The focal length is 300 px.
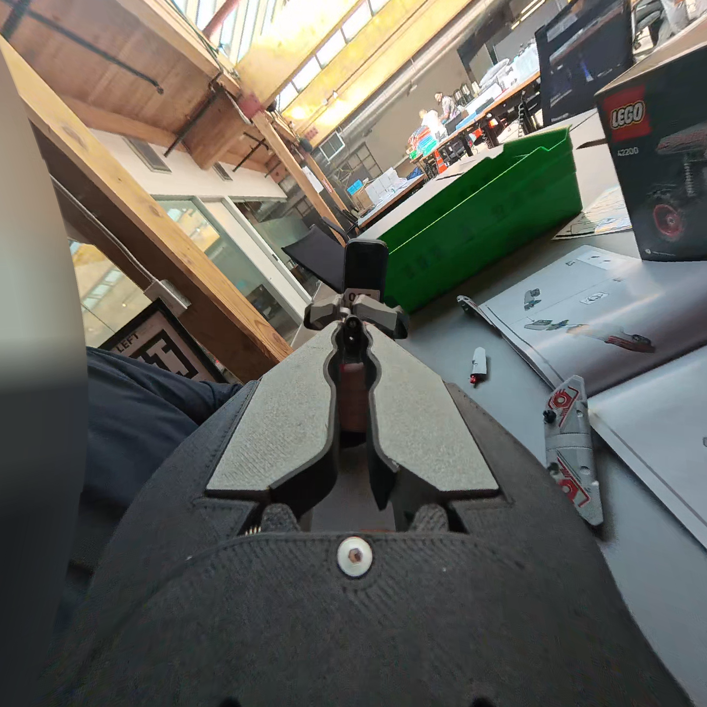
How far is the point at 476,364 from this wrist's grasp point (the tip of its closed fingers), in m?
0.177

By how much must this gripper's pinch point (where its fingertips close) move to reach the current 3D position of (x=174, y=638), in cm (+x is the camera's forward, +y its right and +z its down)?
(-11.2, -2.4, 5.4)

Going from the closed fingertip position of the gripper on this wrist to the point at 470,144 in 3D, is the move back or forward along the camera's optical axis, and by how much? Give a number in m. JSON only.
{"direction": "forward", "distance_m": 4.834}

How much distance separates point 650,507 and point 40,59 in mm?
4387

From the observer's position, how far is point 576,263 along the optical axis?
311 mm

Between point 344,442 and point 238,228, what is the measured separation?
5495mm

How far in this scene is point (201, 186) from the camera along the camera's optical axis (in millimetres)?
4326

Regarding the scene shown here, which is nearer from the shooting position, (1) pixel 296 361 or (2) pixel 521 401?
(1) pixel 296 361

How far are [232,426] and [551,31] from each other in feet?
6.548

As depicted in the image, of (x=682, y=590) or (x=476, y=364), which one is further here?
(x=476, y=364)

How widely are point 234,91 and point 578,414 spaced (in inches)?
223.15

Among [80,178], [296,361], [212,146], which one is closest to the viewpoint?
[296,361]

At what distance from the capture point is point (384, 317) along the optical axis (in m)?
0.194

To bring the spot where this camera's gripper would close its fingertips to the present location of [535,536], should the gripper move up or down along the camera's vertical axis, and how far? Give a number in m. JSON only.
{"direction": "down", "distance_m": 0.049}

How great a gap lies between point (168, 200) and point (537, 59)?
4303 millimetres

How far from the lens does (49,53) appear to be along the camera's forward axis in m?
2.473

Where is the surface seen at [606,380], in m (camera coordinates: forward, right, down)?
(0.192, 0.164, 0.018)

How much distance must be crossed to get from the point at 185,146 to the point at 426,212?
5566 mm

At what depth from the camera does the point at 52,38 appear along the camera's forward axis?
240.1 cm

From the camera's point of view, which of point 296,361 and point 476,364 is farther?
point 476,364

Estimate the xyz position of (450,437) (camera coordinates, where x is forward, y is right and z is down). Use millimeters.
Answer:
(77, 25, 22)

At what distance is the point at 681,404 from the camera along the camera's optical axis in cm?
15.7

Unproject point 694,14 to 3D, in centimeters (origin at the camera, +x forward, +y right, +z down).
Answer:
(239.9, 275.9, -274.1)

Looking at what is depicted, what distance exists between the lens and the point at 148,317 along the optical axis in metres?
0.787

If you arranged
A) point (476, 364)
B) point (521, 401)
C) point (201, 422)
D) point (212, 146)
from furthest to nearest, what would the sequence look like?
point (212, 146) → point (201, 422) → point (476, 364) → point (521, 401)

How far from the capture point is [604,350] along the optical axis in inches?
7.66

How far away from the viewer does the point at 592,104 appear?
3.829 feet
